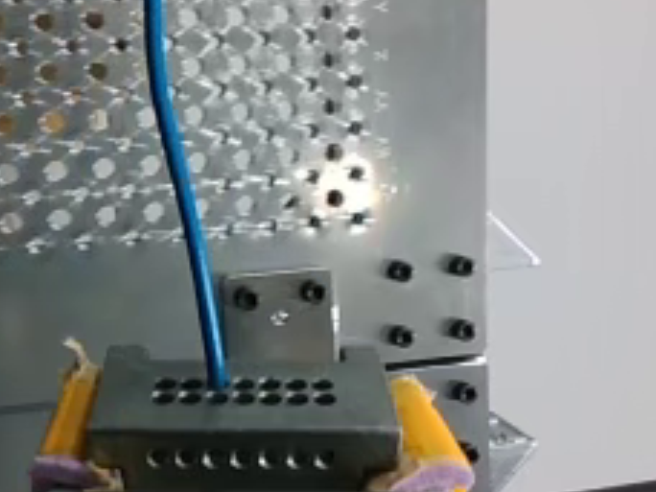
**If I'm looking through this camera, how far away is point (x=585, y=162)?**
approx. 443 mm

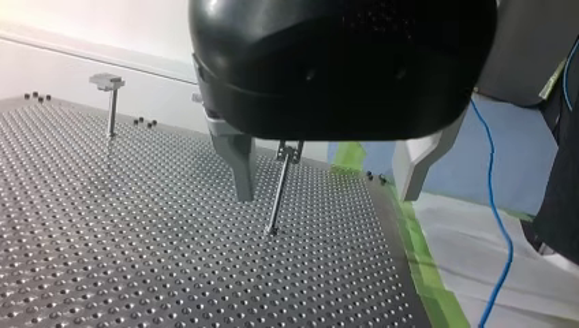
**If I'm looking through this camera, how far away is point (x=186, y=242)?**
approx. 501 mm

